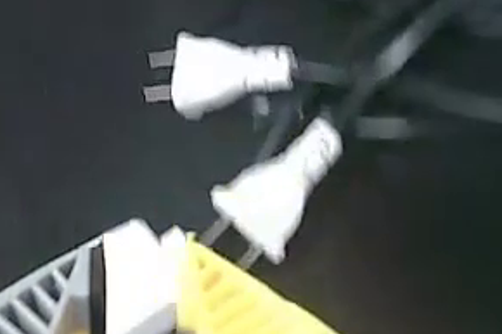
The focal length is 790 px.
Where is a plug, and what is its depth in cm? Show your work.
Position in the image: (217, 71)
Edges: (215, 108), (224, 41)
Size in pixels = √((224 - 215)² + (108 - 41)²) = 68 px
Actual size ≈ 2.1 cm
Depth = focal length × actual size / size in pixels = 790 × 2.1 / 68 = 24.4 cm
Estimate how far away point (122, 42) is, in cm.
26.7
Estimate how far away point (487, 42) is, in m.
0.22
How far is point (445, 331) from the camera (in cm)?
19.3
